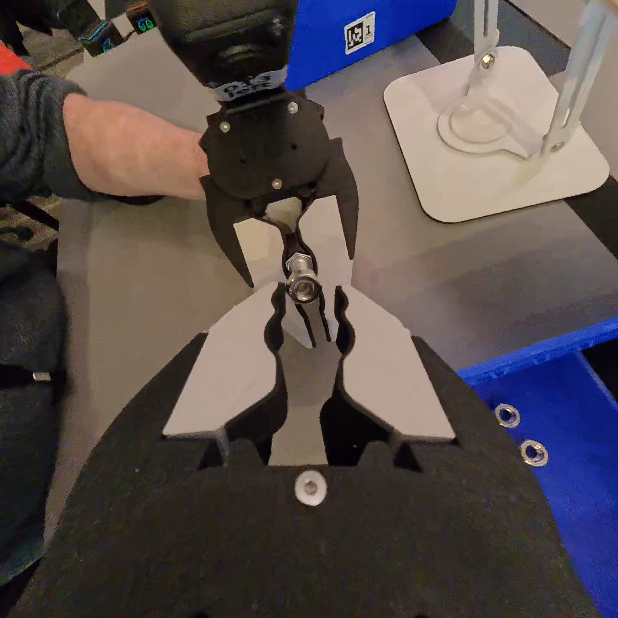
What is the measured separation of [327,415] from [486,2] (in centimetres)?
43.3

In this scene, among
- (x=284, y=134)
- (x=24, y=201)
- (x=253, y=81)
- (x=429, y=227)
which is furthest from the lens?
(x=24, y=201)

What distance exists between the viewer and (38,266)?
0.321 meters

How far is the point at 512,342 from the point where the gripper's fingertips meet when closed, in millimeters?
189

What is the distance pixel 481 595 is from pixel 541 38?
52.6cm

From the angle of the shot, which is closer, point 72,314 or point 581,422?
point 581,422

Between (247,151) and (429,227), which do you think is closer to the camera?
(247,151)

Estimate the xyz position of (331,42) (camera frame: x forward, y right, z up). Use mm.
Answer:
(331, 29, 340)

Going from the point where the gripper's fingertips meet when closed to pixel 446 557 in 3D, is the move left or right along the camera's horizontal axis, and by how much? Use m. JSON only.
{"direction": "right", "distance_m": 0.021}

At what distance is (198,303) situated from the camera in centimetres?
29.2

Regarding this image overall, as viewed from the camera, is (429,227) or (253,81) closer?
(253,81)

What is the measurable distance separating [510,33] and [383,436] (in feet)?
1.689

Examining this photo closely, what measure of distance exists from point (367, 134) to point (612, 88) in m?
0.252

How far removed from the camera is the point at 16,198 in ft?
0.983

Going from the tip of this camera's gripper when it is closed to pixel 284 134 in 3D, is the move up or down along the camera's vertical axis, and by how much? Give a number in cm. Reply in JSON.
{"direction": "up", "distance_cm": 9.0}

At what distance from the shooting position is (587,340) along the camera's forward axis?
5.06 inches

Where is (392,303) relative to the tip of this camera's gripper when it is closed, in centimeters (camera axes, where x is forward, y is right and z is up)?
(10.6, 7.9, -0.6)

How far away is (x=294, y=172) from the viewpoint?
0.498 feet

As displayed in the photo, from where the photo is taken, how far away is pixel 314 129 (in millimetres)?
149

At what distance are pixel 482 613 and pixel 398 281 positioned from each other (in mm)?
237

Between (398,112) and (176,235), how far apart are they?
1.032ft

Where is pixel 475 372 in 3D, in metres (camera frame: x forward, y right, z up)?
(0.126, 0.081, -0.031)

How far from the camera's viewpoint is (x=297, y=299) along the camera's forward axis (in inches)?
5.30

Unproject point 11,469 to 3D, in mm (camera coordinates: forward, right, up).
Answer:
(219, -251, -135)

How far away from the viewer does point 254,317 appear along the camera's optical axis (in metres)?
0.100

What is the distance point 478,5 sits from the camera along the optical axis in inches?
9.68

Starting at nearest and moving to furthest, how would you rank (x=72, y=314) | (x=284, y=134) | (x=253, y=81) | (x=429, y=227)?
(x=253, y=81), (x=284, y=134), (x=429, y=227), (x=72, y=314)
